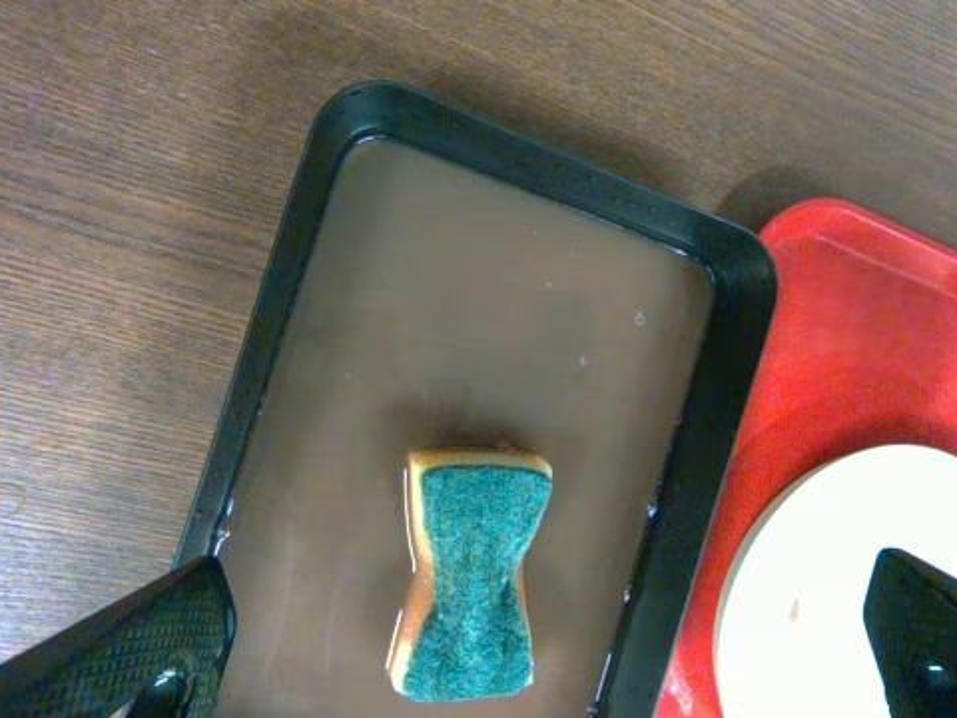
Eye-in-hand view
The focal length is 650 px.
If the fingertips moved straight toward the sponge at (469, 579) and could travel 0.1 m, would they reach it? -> no
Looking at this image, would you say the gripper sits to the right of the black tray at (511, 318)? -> yes
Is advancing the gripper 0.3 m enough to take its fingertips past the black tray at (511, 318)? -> yes
